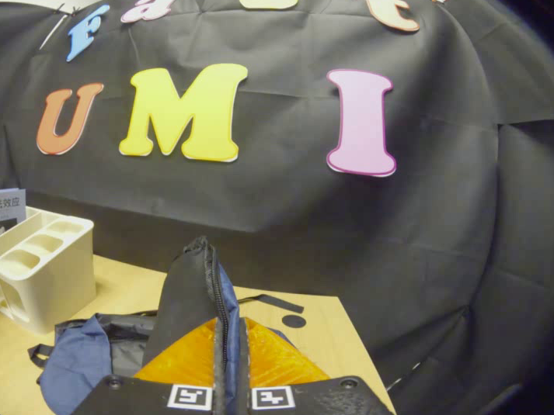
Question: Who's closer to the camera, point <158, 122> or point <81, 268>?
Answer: Point <81, 268> is closer.

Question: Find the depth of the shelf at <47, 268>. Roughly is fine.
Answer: I'd estimate 0.27 meters.

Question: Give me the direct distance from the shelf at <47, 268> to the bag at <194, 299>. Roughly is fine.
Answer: About 0.33 meters, straight-line.

